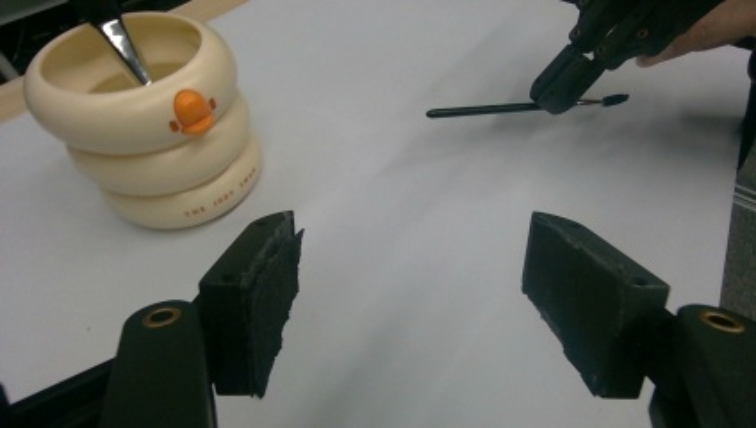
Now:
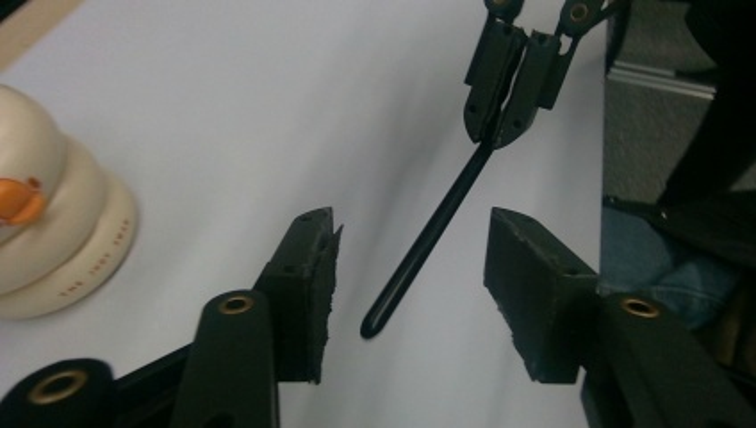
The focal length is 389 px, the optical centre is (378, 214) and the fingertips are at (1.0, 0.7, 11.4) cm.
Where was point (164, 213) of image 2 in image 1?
[283, 174]
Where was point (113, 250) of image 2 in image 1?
[236, 190]
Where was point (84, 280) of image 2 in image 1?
[207, 208]
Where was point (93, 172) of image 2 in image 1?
[244, 119]
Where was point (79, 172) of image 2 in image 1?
[238, 112]
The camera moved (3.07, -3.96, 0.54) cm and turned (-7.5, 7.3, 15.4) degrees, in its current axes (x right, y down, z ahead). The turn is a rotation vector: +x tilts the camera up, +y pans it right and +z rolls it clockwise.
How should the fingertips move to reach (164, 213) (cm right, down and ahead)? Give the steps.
In image 1: (283, 174)
Lens distortion: small
Without the rotation = (283, 174) rotated by (7.5, -7.3, -15.4) degrees = (212, 155)
Disparity in y = 155 - 213 = -58 px
Pixels from centre = 155 - 214 = -59 px
Depth = (focal length * move down - pixels from centre * move ahead) / disparity = (389 * (-3.96) - (-59) * 0.54) / (-58) = (-1540.44 - (-31.86)) / (-58) = -1508.58 / (-58) = 26.0 cm
Right of the camera = (x - centre x) * depth / focal length = (164 - 378) * 26.0 / 389 = -14.3 cm
Down from the camera = (y - centre y) * depth / focal length = (213 - 214) * 26.0 / 389 = -0.1 cm
Offset = (right, down, depth) - fingertips = (-14.3, -0.1, 26.0) - (1.0, 0.7, 11.4) = (-15.3, -0.8, 14.6) cm
Is that point where the fingertips would close? no
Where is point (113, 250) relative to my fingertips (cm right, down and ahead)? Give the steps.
In image 1: (236, 190)
Lens distortion: small
Without the rotation = (236, 190) rotated by (7.5, -7.3, -15.4) degrees = (167, 184)
Disparity in y = 184 - 250 = -66 px
Pixels from centre = 184 - 214 = -30 px
Depth = (focal length * move down - pixels from centre * move ahead) / disparity = (389 * (-3.96) - (-30) * 0.54) / (-66) = (-1540.44 - (-16.2)) / (-66) = -1524.24 / (-66) = 23.1 cm
Right of the camera ~ -15.9 cm
Down from the camera ~ 2.2 cm
Offset = (right, down, depth) - fingertips = (-15.9, 2.2, 23.1) - (1.0, 0.7, 11.4) = (-16.9, 1.5, 11.7) cm
Is that point where the fingertips would close? no
